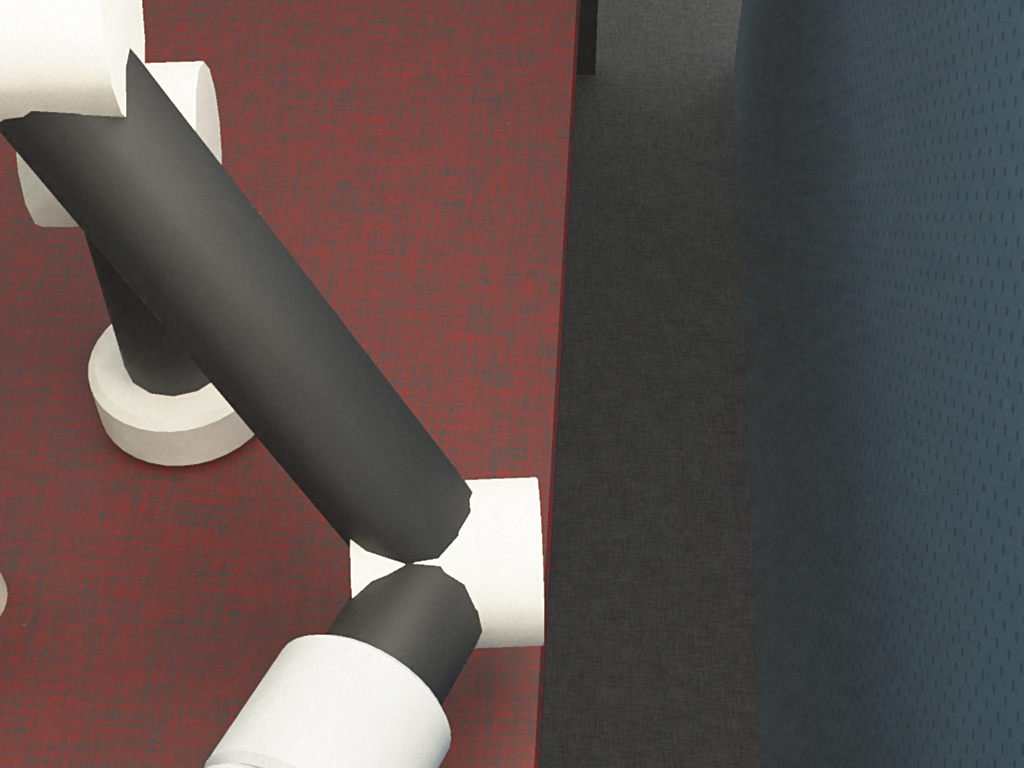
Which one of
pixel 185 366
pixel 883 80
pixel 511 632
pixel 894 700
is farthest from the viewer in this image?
pixel 883 80

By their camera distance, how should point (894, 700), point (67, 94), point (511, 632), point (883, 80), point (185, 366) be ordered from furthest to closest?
1. point (883, 80)
2. point (894, 700)
3. point (185, 366)
4. point (511, 632)
5. point (67, 94)

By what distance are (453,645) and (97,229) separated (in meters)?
0.199

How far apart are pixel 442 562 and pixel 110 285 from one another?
0.720 ft

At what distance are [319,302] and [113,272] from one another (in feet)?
0.566

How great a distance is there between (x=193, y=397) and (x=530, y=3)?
38.0cm

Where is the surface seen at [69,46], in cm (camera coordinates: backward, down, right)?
(-50.1, -10.3, -13.5)

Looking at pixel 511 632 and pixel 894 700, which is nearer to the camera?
pixel 511 632

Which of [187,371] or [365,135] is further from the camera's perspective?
[365,135]

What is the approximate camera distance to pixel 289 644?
23.50 inches

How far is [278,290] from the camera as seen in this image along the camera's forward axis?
0.569 metres

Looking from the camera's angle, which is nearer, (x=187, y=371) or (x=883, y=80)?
(x=187, y=371)

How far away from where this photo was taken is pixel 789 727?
4.343ft

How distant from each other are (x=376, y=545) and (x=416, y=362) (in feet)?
0.774

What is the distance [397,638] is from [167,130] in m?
0.197

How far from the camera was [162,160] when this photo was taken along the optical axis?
0.538m

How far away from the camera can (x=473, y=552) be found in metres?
0.622

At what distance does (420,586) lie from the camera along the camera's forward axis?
61.3 cm

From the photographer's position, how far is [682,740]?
153.1 cm

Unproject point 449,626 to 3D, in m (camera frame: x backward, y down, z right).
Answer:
(-0.610, 0.090, -0.023)

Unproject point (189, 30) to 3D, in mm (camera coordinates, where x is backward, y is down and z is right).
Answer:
(-1012, -217, -198)

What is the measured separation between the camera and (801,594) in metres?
1.285

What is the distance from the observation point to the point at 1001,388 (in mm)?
694
